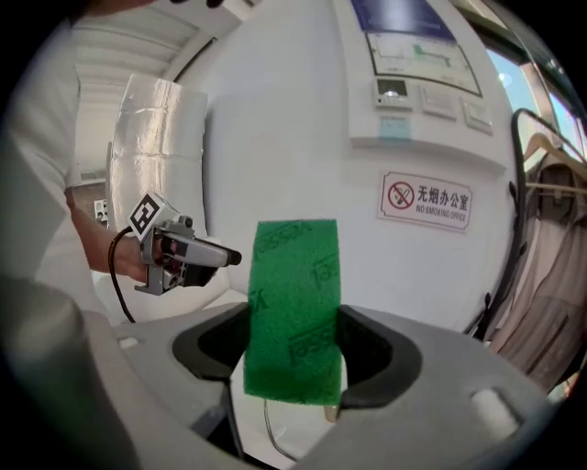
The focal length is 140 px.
Pixel <269, 240> nearer to the lens than pixel <320, 191>?
=> yep
Quick one: depth of pixel <271, 146> (millimeters)? Leave out the unit.
=> 407
What's the camera depth reading for pixel <315, 339> (millimeters)? Leave out the unit.
=> 91
